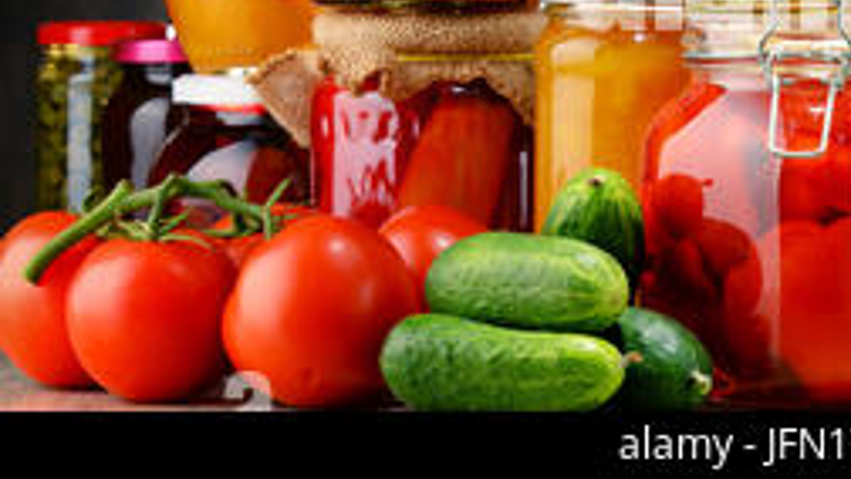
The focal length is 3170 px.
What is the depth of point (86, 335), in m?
1.32
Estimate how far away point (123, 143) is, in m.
1.75
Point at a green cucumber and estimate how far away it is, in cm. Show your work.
Location: (498, 365)
Endpoints: (383, 359), (619, 376)
Size in pixels = √((619 - 383)² + (376 - 359)²) = 237 px
Real size ≈ 9.2 cm
Depth = focal length × real size / size in pixels = 3170 × 9.2 / 237 = 123.1 cm
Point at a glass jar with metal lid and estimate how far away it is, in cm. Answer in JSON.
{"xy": [822, 197], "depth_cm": 127.7}
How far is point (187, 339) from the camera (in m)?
1.31
